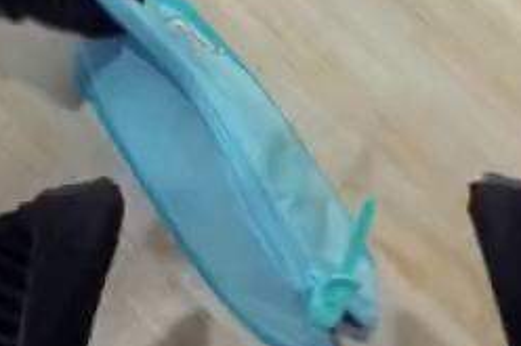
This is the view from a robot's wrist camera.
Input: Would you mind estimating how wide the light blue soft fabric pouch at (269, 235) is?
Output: 8.5 cm
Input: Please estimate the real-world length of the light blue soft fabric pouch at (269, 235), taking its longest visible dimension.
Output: 20.0 cm
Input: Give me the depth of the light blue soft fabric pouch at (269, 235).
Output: 35.2 cm
